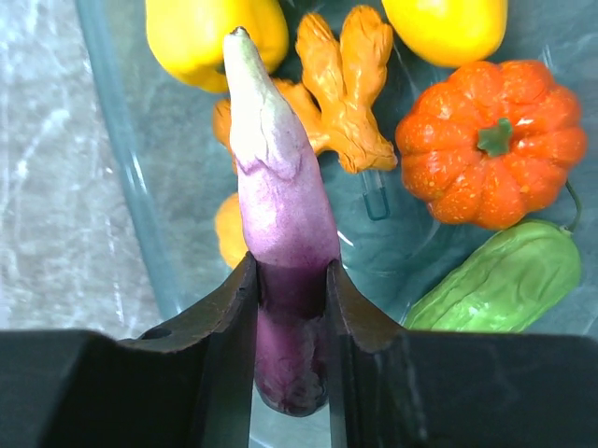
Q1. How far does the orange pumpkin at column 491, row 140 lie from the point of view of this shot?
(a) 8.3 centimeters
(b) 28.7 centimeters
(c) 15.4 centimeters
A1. c

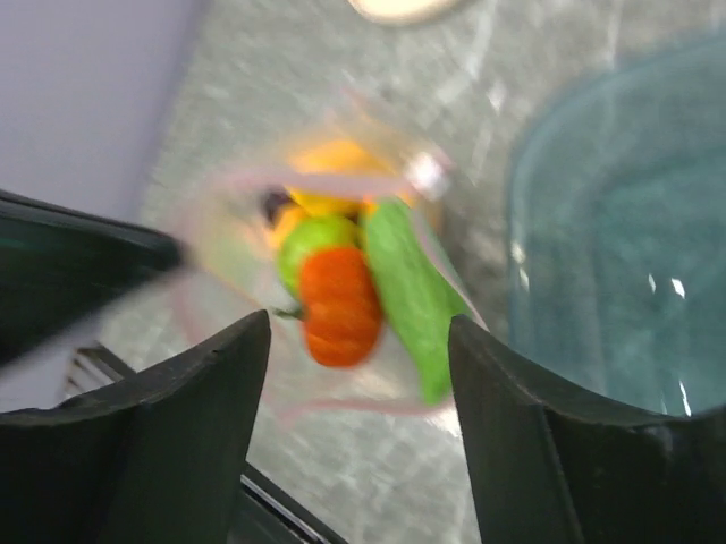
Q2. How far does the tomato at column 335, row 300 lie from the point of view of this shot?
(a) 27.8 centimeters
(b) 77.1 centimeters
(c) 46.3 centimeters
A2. a

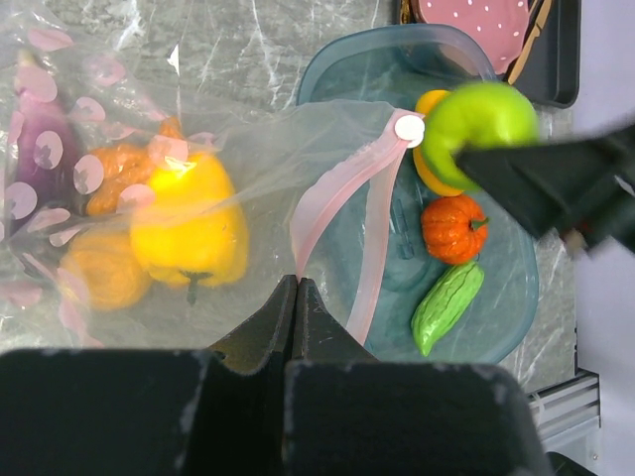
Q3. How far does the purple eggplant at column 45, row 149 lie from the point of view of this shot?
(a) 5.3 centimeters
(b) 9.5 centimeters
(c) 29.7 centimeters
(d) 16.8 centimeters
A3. c

